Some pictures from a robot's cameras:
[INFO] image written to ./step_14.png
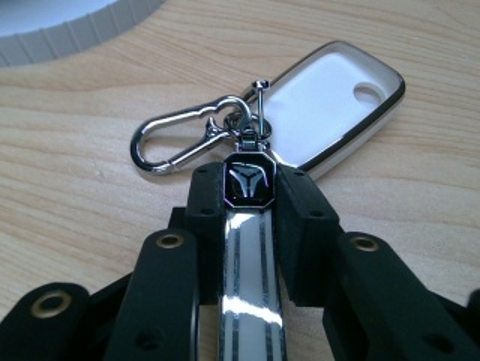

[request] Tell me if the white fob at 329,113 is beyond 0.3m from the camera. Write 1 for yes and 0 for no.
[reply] 0
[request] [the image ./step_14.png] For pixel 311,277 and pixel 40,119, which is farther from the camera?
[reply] pixel 40,119
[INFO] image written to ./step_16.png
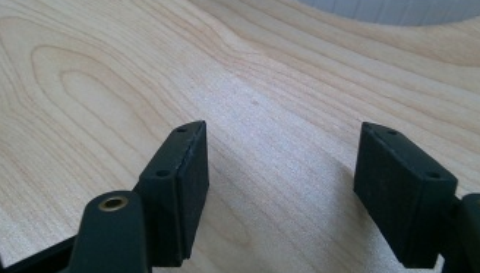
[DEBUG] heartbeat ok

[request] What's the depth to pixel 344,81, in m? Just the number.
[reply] 0.128
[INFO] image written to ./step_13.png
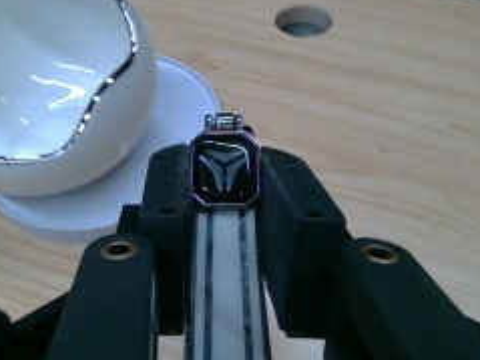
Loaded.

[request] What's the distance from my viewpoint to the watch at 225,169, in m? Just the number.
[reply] 0.104
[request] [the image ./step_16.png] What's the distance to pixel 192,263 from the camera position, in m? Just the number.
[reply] 0.096
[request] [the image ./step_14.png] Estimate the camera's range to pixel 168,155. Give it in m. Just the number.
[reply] 0.123
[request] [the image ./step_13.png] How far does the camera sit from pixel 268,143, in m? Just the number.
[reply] 0.299
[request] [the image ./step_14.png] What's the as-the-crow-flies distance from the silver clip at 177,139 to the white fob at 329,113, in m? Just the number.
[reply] 0.058
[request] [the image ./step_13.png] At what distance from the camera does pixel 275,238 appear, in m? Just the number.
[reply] 0.087
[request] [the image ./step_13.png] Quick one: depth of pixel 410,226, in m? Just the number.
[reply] 0.260
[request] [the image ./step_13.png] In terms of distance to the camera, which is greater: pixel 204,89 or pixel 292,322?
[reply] pixel 204,89
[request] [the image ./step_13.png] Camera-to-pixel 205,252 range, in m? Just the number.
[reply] 0.090
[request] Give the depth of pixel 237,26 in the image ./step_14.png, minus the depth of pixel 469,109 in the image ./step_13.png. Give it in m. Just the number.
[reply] -0.160
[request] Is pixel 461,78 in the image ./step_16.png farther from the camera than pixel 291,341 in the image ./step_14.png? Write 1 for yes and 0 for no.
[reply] 1
